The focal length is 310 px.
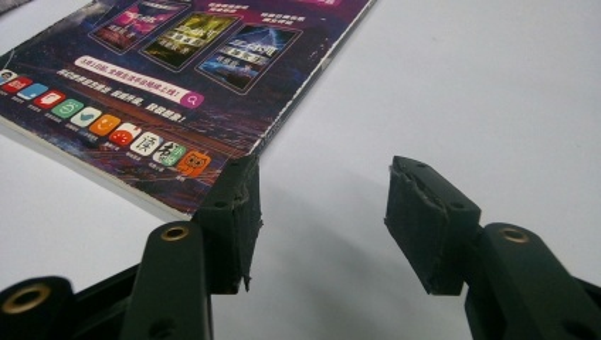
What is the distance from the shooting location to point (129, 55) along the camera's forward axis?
0.639 ft

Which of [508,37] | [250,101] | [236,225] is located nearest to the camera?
[236,225]

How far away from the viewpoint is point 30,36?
228 mm

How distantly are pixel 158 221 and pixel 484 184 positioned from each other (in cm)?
14.4

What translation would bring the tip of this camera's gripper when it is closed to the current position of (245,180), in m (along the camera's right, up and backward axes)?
(-0.025, 0.003, 0.021)

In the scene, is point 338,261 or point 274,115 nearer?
point 338,261

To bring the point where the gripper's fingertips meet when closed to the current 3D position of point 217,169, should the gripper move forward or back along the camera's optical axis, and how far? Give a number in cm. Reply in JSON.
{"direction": "forward", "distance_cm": 2.6}

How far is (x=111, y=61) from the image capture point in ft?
0.632

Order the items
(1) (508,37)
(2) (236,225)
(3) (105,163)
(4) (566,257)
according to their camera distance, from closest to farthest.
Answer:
(2) (236,225) < (4) (566,257) < (3) (105,163) < (1) (508,37)

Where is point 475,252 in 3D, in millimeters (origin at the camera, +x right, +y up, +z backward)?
(39, -19, -69)

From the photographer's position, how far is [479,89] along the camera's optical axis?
173 mm

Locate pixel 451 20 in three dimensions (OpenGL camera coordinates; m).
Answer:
(0.107, 0.106, -0.216)

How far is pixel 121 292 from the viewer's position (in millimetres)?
66

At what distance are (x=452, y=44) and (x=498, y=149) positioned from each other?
88 millimetres

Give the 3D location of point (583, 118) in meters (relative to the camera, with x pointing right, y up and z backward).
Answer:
(0.146, 0.027, -0.158)

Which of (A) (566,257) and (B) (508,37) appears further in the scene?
(B) (508,37)

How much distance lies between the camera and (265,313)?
10.9 cm

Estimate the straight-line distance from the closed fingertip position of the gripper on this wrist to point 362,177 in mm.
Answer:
35

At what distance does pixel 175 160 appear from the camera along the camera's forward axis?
14.3 centimetres

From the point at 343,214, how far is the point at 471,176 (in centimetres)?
6.2

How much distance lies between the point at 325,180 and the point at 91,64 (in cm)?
16.7

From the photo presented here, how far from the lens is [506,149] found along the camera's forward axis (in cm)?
14.8

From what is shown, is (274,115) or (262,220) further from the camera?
(274,115)

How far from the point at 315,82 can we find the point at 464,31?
11.4cm

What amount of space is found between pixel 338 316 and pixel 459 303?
0.043 meters

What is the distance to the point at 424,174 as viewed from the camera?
0.087m

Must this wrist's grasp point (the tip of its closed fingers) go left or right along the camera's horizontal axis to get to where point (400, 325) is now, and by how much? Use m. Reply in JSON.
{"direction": "right", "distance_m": 0.026}
